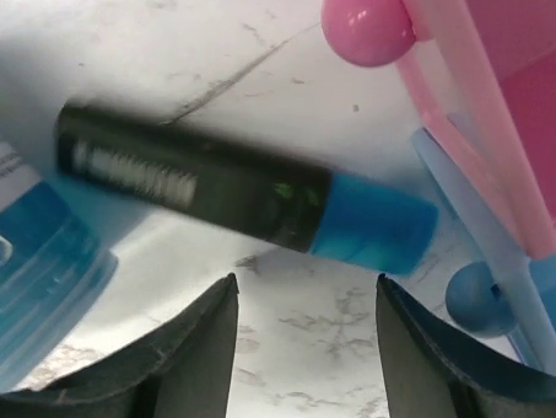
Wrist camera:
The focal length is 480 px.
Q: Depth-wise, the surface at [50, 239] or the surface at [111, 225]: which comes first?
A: surface at [50, 239]
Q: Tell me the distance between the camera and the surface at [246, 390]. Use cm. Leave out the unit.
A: 18.0
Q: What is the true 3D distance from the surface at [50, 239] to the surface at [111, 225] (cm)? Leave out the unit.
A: 3.8
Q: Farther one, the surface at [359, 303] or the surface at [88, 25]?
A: surface at [359, 303]
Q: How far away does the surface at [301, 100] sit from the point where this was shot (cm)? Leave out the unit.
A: 13.5
